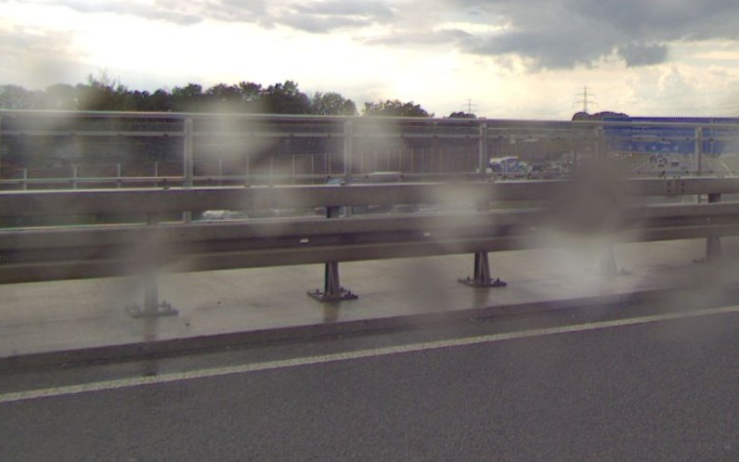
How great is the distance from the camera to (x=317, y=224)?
6650mm

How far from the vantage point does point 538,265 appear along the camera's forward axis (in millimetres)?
7926

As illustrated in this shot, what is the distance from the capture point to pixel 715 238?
975 cm

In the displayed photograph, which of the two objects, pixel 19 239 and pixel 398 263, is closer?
pixel 19 239

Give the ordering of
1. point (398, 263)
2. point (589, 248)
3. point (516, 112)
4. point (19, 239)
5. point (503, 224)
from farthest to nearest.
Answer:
point (516, 112) > point (589, 248) > point (398, 263) > point (503, 224) > point (19, 239)

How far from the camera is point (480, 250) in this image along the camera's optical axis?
7.70m

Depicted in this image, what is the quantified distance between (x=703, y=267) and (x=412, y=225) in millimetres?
3129

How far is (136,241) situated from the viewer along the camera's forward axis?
623 cm

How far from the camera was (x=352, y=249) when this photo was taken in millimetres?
6807

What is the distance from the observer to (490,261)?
7.92 metres

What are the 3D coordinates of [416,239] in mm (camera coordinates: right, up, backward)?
(371, -62, -7055)

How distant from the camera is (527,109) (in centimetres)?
1130

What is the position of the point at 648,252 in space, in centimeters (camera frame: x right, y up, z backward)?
(276, -21, -891)

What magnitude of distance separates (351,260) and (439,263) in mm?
865

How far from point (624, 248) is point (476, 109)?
118 inches

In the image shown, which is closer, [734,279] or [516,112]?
[734,279]

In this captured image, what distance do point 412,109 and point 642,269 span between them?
383cm

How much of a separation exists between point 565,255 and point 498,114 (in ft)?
10.3

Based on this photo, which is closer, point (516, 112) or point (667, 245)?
point (667, 245)

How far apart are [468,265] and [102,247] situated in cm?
306

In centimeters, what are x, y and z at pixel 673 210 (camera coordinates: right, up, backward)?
(280, 17, -821)

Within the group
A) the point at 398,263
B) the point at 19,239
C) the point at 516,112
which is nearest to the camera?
the point at 19,239

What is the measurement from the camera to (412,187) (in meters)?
7.28
